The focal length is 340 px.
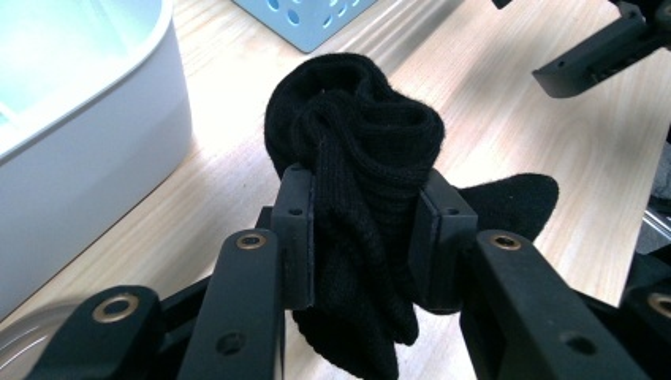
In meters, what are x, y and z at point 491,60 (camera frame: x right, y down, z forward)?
(0.116, -0.097, 0.255)

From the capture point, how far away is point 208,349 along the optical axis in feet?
0.153

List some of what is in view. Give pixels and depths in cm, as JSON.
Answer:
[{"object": "bundled black sock", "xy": [356, 151], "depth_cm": 8.5}]

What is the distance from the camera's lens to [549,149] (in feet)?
0.759

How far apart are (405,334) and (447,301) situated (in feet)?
0.077

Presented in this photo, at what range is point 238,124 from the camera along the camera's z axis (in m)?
0.187

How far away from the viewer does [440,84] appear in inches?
9.16

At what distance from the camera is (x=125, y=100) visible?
101 mm

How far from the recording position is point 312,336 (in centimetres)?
9.6

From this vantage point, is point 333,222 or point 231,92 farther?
point 231,92

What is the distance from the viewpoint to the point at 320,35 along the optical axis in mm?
209

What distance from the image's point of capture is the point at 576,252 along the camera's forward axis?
202mm

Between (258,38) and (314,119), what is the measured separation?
150 millimetres

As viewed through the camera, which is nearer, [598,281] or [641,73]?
[598,281]

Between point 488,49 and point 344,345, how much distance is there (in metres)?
0.249

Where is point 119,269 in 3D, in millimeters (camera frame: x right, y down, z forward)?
(-92, 34, 146)

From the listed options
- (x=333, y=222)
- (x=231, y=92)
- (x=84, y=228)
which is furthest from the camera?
(x=231, y=92)

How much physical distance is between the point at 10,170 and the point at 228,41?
0.151 m
